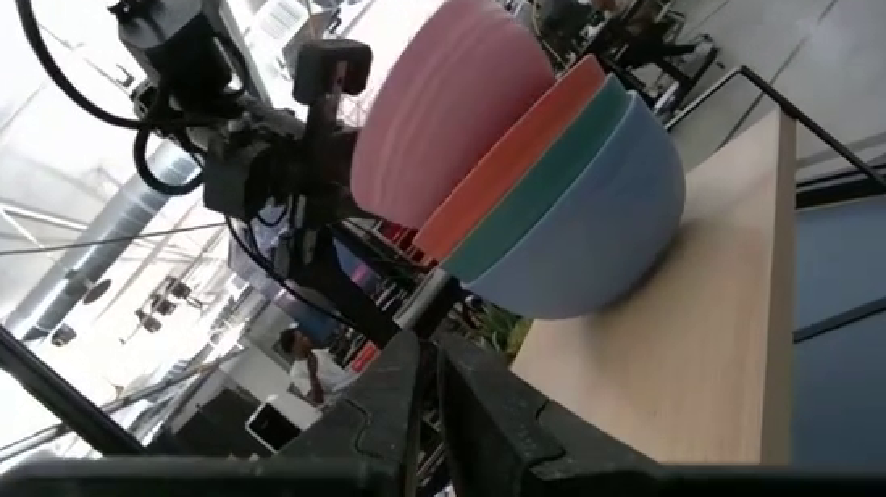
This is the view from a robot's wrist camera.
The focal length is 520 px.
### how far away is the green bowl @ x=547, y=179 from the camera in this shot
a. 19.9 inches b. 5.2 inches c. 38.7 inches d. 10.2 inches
d. 10.2 inches

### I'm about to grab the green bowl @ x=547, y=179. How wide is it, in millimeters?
21 millimeters

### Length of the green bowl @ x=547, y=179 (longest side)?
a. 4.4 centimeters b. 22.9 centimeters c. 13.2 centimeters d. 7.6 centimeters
c. 13.2 centimeters

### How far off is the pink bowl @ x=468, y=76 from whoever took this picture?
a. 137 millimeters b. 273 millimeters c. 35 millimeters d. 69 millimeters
b. 273 millimeters

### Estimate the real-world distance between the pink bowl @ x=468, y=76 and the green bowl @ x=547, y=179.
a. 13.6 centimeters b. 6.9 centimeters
b. 6.9 centimeters

